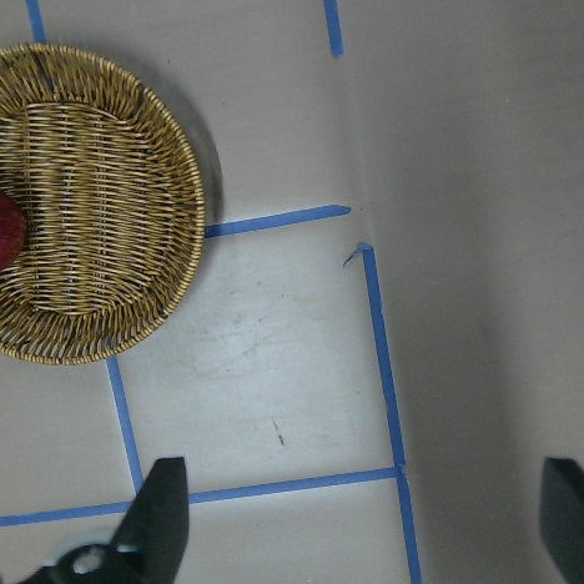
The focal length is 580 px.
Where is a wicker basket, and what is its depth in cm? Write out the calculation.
Pixel: (49, 122)
Endpoints: (53, 45), (53, 363)
Apparent size = 363 - 45 = 318 px
Physical size ≈ 24.4 cm
Distance = focal length * physical size / apparent size = 580 * 24.4 / 318 = 44.5 cm
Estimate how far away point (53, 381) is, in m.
0.51
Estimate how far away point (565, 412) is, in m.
0.49
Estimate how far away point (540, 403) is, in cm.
49.2
